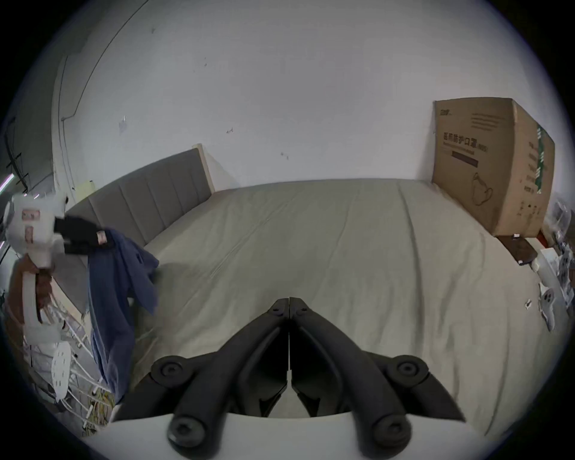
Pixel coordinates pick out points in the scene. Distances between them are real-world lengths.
What's the straight distance from the spot at [207, 289] over to the spot at [323, 225]? Answer: About 38.2 centimeters.
What depth would a depth sensor at the camera report for the spot at [272, 158]? Answer: About 98.4 centimeters.
Could you estimate how far the spot at [396, 234] is from the camera? Answer: About 42.3 centimeters.
The spot at [175, 259]: less than 80 centimeters from camera? Answer: Yes.
Give me the range from the camera to the spot at [207, 289]. Answer: About 37.0 centimeters.
How far is it from the spot at [396, 234] over to the spot at [272, 158]? Answer: About 82.6 centimeters.
Distance of the spot at [323, 225] from the lens? Answer: About 52.9 centimeters.
What depth does the camera see the spot at [379, 269] at? Answer: About 33.7 centimeters.
